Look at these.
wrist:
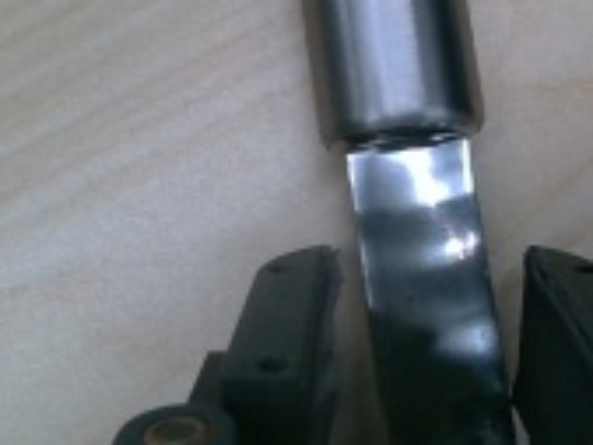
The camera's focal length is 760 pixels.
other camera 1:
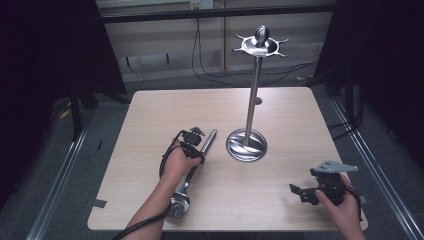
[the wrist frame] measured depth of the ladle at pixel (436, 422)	89 mm
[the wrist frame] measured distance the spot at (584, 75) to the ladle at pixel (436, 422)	62 mm
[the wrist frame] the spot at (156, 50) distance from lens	118 mm
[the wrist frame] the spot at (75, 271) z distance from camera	115 mm
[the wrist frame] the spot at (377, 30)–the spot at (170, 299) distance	49 mm
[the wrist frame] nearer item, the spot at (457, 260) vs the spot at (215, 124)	the spot at (457, 260)
